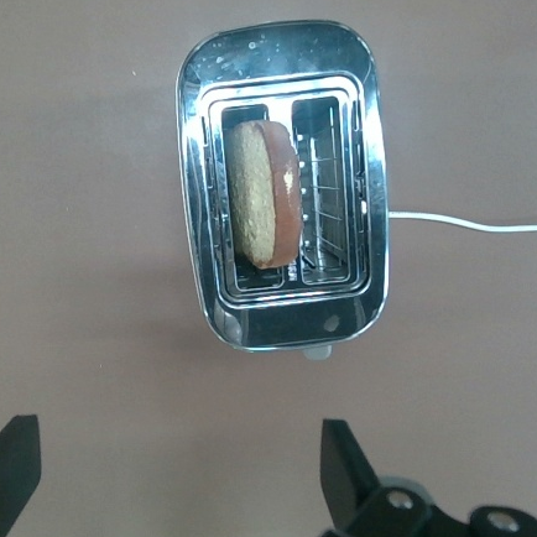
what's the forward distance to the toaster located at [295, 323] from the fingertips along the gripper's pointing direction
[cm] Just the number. 21.6
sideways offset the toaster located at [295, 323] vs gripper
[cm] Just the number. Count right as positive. 7.5
